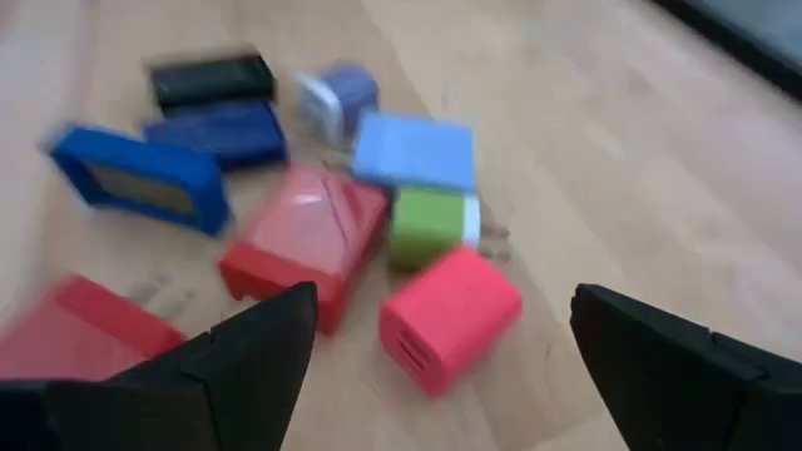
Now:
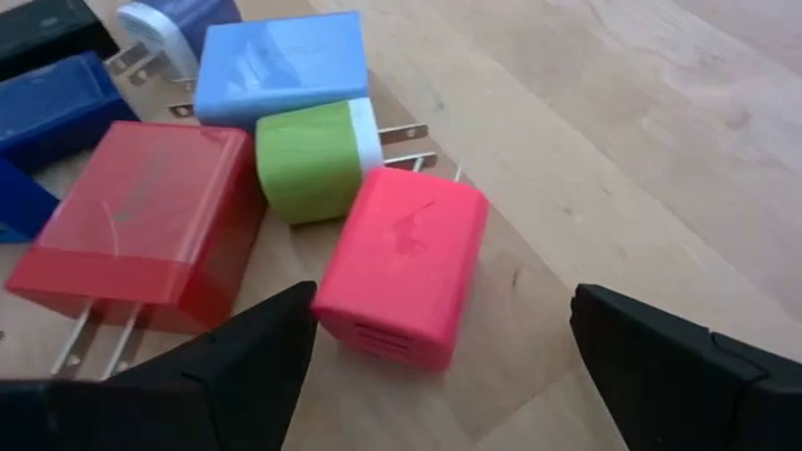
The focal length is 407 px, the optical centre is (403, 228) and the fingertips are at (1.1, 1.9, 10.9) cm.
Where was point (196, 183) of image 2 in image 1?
[352, 224]
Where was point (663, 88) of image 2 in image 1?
[678, 240]
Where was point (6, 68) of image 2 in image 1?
[209, 96]
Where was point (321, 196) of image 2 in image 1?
[427, 254]
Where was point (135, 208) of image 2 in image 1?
[311, 231]
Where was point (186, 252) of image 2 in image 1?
[341, 270]
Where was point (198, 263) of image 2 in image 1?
[346, 280]
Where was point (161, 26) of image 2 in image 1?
[332, 104]
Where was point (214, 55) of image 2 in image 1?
[370, 136]
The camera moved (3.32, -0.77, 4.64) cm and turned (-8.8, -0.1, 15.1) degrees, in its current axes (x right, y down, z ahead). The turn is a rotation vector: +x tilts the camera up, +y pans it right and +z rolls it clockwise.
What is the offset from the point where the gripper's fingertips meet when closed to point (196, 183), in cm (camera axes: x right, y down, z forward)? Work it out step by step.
Match in image 1: (352, 224)
Lens distortion: small
Corrected for the turn = (352, 224) rotated by (8.8, 0.1, -15.1) degrees = (345, 175)
Shift in x = 345 - 196 = 149 px
Pixels from centre = 345 - 403 = -58 px
Depth = (focal length * move right - pixels from centre * move ahead) / shift = (407 * 3.32 - (-58) * 4.64) / 149 = (1351.24 - (-269.12)) / 149 = 1620.36 / 149 = 10.9 cm
Right of the camera = (x - centre x) * depth / focal length = (196 - 403) * 10.9 / 407 = -5.5 cm
Down from the camera = (y - centre y) * depth / focal length = (183 - 228) * 10.9 / 407 = -1.2 cm
From the fingertips = (right, down, depth) - fingertips = (-5.5, -1.2, 10.9) - (1.1, 1.9, 10.9) = (-6.6, -3.1, 0.0) cm
Would closing now pinch that exact spot? no
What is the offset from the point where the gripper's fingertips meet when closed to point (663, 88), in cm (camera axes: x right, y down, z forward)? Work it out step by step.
Match in image 1: (678, 240)
Lens distortion: small, but the point shifts too little to triangulate reliably
Depth by eye ~ 15.9 cm
Right of the camera = (x - centre x) * depth / focal length = (663 - 403) * 15.9 / 407 = 10.2 cm
Down from the camera = (y - centre y) * depth / focal length = (88 - 228) * 15.9 / 407 = -5.5 cm
From the fingertips = (right, down, depth) - fingertips = (10.2, -5.5, 15.9) - (1.1, 1.9, 10.9) = (9.1, -7.4, 5.0) cm
Would closing now pinch that exact spot? no
